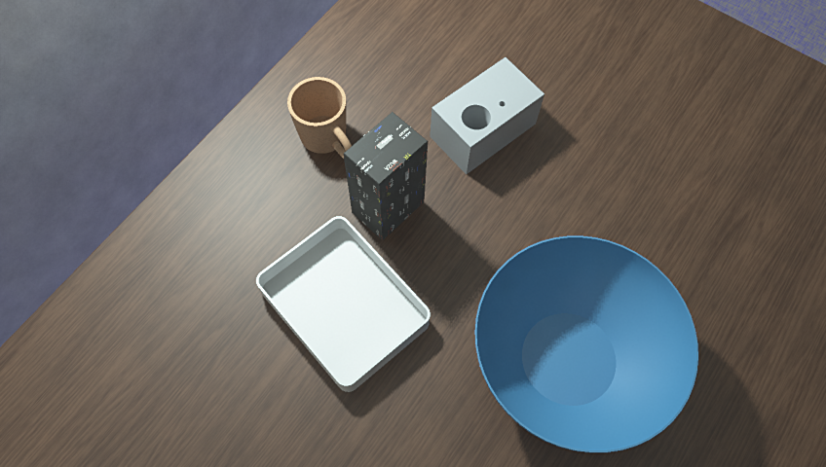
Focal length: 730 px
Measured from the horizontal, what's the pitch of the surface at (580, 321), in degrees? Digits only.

1

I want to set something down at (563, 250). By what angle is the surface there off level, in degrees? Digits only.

67

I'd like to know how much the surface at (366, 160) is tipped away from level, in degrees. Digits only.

0

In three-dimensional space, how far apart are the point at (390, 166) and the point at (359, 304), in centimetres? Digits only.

19.2

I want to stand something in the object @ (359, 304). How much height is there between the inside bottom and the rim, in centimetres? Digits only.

3.1

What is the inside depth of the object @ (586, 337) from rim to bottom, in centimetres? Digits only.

9.1

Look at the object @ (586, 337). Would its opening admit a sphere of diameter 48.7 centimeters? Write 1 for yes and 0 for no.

0

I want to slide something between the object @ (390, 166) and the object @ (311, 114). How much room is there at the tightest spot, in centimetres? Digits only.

4.0

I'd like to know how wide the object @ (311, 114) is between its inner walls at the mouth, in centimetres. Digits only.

6.6

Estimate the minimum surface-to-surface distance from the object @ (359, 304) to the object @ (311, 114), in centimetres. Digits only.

8.0

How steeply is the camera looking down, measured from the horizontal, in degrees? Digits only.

66

